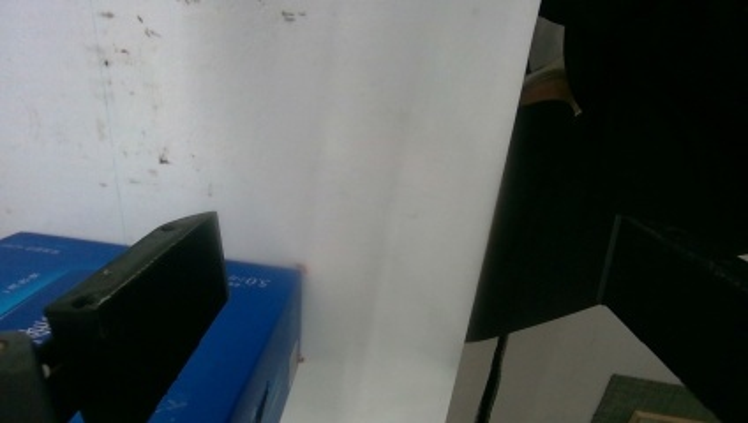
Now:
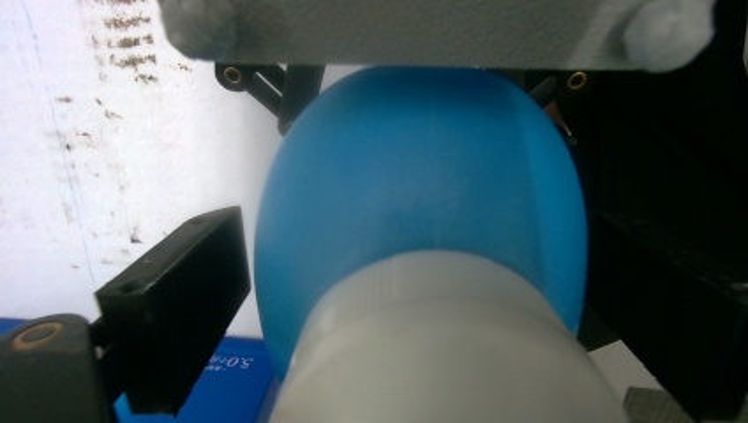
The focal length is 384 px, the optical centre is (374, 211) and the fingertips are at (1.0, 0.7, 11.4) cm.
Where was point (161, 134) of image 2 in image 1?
[198, 56]
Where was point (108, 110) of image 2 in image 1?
[148, 28]
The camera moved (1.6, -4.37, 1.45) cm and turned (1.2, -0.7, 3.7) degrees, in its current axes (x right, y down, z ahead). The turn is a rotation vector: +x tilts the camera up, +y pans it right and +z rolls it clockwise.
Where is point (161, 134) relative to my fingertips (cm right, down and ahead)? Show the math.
In image 1: (198, 56)
Lens distortion: small
Corrected for the turn = (198, 56) rotated by (-1.2, 0.7, -3.7) degrees = (196, 77)
Disparity in y = 77 − 134 = -57 px
Pixels from centre = 77 − 211 = -134 px
Depth = (focal length × move down − pixels from centre × move ahead) / disparity = (384 × (-4.37) − (-134) × 1.45) / (-57) = (-1678.08 − (-194.3)) / (-57) = -1483.78 / (-57) = 26.0 cm
Right of the camera = (x − centre x) × depth / focal length = (161 − 374) × 26.0 / 384 = -14.4 cm
Down from the camera = (y − centre y) × depth / focal length = (134 − 211) × 26.0 / 384 = -5.2 cm
Offset = (right, down, depth) − fingertips = (-14.4, -5.2, 26.0) − (1.0, 0.7, 11.4) = (-15.4, -5.9, 14.6) cm
Between the fingers? no
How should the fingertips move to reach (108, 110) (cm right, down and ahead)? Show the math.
In image 1: (148, 28)
Lens distortion: small
Corrected for the turn = (148, 28) rotated by (-1.2, 0.7, -3.7) degrees = (145, 54)
Disparity in y = 54 − 110 = -56 px
Pixels from centre = 54 − 211 = -157 px
Depth = (focal length × move down − pixels from centre × move ahead) / disparity = (384 × (-4.37) − (-157) × 1.45) / (-56) = (-1678.08 − (-227.65)) / (-56) = -1450.43 / (-56) = 25.9 cm
Right of the camera ≈ -18.1 cm
Down from the camera ≈ -7.0 cm
Offset = (right, down, depth) − fingertips = (-18.1, -7.0, 25.9) − (1.0, 0.7, 11.4) = (-19.1, -7.7, 14.5) cm
Between the fingers? no
